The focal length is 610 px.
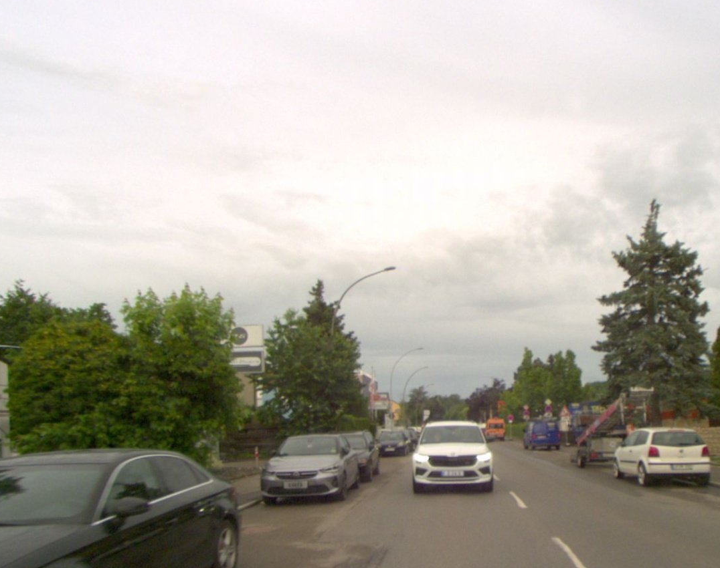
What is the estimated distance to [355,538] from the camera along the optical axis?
853cm

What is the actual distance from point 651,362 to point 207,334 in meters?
21.2

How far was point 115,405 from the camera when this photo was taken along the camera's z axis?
13295 millimetres

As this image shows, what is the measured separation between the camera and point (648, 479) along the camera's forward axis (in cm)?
1335

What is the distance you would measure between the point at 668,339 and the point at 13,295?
33008 mm

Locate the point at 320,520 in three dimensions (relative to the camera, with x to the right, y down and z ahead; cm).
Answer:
(-69, 415, 1031)

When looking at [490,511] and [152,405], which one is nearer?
[490,511]

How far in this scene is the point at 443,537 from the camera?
8266mm

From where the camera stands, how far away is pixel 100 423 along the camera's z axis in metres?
13.2

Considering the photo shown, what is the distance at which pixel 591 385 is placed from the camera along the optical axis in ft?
196

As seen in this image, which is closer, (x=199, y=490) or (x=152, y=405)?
(x=199, y=490)

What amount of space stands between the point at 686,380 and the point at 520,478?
13.8m

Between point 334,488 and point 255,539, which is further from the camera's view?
point 334,488

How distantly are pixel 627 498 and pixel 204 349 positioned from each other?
10.1 metres

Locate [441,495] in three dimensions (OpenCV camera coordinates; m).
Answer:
(1.90, 4.82, 13.29)

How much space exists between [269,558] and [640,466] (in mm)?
10539

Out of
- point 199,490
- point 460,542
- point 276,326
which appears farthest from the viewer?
point 276,326

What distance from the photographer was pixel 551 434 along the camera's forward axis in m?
36.5

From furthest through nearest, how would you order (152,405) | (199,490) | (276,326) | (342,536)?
(276,326) → (152,405) → (342,536) → (199,490)

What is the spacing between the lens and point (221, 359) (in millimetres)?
14310

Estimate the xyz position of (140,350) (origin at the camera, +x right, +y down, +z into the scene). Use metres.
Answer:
(-4.62, 1.53, 13.96)

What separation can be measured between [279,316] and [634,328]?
1797cm

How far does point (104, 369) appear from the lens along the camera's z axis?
1364 cm
